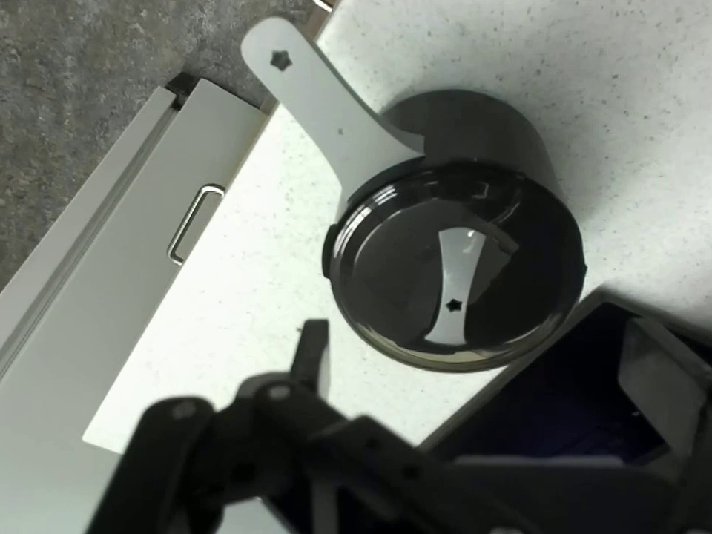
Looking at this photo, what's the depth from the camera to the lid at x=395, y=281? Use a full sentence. From the viewpoint of this photo, the lid at x=395, y=281 is 23.2 cm away.
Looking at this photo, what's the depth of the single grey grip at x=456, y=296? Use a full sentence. From the viewpoint of this photo, the single grey grip at x=456, y=296 is 23.6 cm away.
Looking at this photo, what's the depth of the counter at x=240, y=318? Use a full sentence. From the viewpoint of this photo, the counter at x=240, y=318 is 38.9 cm away.
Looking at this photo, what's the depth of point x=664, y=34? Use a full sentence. From the viewpoint of this photo, point x=664, y=34 is 24.0 cm away.
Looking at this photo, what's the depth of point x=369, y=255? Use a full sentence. From the viewpoint of this photo, point x=369, y=255 is 22.2 cm away.
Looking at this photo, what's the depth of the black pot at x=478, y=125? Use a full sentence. From the viewpoint of this photo, the black pot at x=478, y=125 is 22.3 cm away.
